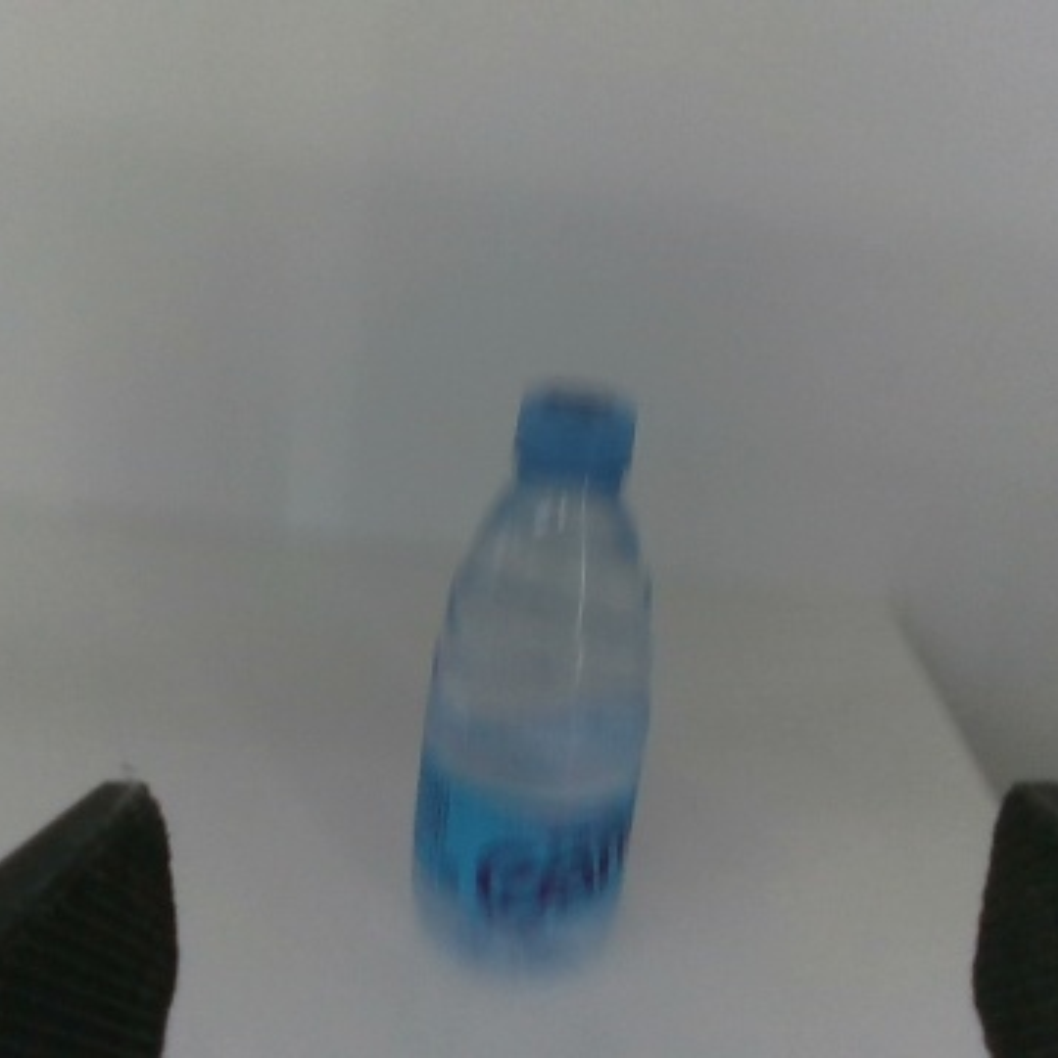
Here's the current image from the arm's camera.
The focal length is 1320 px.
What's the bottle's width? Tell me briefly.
About 61mm.
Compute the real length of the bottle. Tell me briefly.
Roughly 164mm at its longest.
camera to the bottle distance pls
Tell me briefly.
Roughly 357mm.
